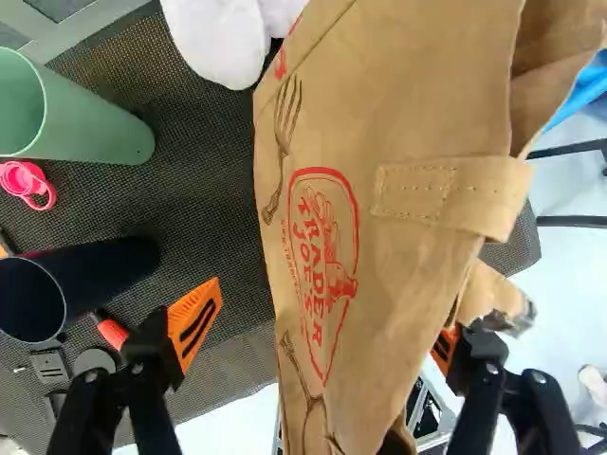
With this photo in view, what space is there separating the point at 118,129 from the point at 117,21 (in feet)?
0.650

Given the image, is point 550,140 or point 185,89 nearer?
point 185,89

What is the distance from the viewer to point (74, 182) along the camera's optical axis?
339 mm

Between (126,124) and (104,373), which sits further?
(126,124)

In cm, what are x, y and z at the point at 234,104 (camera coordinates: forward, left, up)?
(33.4, 11.5, 19.7)

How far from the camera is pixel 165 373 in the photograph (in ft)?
0.362

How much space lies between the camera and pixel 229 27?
20.6 cm

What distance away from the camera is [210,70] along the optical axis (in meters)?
0.239

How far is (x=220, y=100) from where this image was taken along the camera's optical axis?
1.090ft

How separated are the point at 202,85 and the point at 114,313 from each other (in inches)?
15.65

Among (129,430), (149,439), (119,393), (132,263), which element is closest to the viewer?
(149,439)

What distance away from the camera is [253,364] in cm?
41.7

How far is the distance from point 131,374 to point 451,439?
13.3 cm

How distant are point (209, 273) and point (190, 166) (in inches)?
6.85

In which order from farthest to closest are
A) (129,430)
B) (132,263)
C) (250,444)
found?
(250,444)
(129,430)
(132,263)

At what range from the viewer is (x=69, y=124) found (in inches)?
7.74

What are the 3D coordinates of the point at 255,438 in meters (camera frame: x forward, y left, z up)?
(1.208, 0.306, -1.090)

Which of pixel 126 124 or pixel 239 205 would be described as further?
pixel 239 205

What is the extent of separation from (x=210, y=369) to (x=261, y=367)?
3.67 inches

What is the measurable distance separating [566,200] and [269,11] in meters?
1.549

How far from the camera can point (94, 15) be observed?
285 mm

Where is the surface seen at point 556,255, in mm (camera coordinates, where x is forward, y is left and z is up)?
(1121, -1239, -93)

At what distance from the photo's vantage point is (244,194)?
1.180 ft
